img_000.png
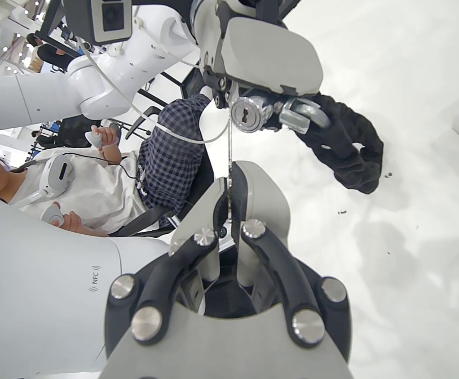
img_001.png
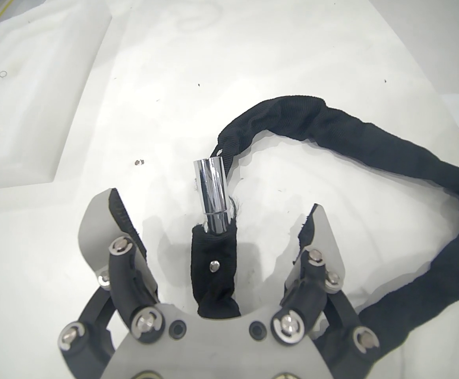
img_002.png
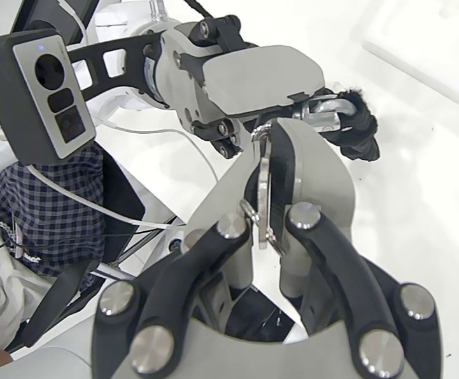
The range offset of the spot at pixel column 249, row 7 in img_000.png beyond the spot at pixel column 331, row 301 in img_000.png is 5.7 centimeters.
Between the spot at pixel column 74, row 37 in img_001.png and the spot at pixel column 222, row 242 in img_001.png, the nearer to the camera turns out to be the spot at pixel column 222, row 242 in img_001.png.
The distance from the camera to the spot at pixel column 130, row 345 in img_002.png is 7.2 centimeters.
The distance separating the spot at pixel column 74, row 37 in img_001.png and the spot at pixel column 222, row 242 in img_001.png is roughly 30.9 centimeters.
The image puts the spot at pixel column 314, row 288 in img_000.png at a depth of 7.5 centimeters.
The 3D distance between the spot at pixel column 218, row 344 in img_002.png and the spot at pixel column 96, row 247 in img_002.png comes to 83.3 centimeters.
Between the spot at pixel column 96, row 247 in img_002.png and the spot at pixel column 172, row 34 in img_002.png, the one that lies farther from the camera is the spot at pixel column 96, row 247 in img_002.png.
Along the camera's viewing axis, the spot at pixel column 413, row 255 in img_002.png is 38.4 centimeters out.
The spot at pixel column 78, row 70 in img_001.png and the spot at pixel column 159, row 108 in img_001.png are 13.0 centimeters apart.
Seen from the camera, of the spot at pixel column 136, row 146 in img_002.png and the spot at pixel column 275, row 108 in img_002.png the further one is the spot at pixel column 136, row 146 in img_002.png.
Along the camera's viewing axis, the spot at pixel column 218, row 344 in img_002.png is 6.8 centimeters out.
